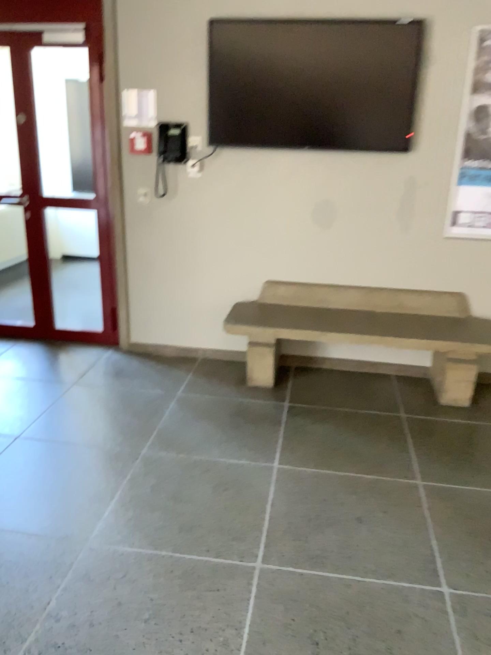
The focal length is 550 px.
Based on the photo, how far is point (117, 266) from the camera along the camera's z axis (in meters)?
3.97

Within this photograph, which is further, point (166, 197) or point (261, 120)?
point (166, 197)

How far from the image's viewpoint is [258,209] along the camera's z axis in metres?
3.68

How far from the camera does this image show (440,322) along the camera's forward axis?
3.43 meters

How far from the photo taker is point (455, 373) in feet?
10.7

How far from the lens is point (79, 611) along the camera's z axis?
6.08ft

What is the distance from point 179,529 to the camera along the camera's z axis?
2.26m

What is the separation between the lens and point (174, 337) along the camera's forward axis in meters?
4.05

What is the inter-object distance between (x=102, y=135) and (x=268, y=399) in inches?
82.6

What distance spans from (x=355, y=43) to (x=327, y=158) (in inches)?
26.2

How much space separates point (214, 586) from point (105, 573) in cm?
41

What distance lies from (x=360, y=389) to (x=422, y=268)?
888mm

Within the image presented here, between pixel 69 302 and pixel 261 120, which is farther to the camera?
pixel 69 302

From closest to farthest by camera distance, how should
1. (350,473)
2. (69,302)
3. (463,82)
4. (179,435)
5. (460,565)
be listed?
(460,565), (350,473), (179,435), (463,82), (69,302)

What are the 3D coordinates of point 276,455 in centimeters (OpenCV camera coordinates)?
(16, 69, 280)

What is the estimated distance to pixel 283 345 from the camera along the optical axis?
3.54 metres

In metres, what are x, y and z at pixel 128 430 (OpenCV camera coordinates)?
(-0.64, 0.60, 3.02)

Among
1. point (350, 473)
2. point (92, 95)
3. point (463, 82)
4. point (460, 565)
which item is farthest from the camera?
point (92, 95)

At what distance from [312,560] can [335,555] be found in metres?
0.10

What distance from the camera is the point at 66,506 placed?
2.37 m

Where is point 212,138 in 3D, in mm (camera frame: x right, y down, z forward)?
(-208, -1175, 3539)

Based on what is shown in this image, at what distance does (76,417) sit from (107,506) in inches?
33.9

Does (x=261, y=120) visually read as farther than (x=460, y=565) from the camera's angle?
Yes
